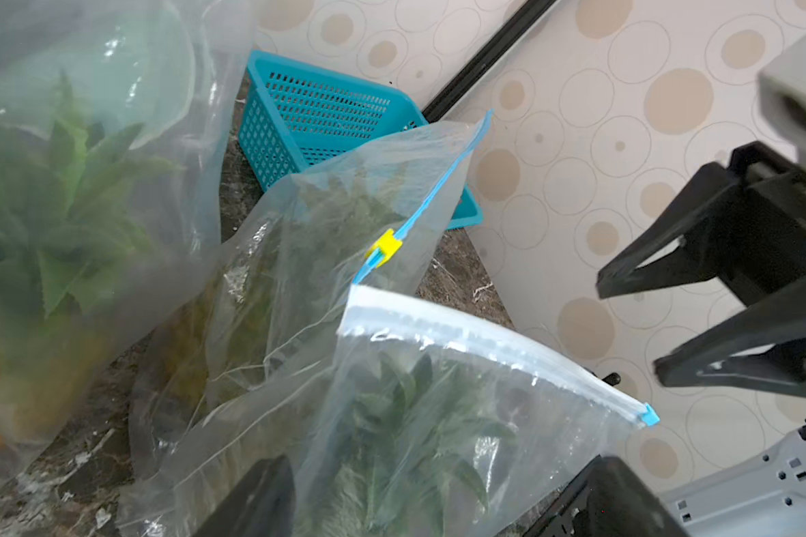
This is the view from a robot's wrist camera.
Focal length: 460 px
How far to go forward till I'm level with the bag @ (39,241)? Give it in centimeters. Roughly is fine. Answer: 11cm.
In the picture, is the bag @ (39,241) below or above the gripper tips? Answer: In the picture, the bag @ (39,241) is above the gripper tips.
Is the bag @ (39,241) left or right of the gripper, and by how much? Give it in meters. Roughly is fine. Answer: Maybe 0.17m to the left.
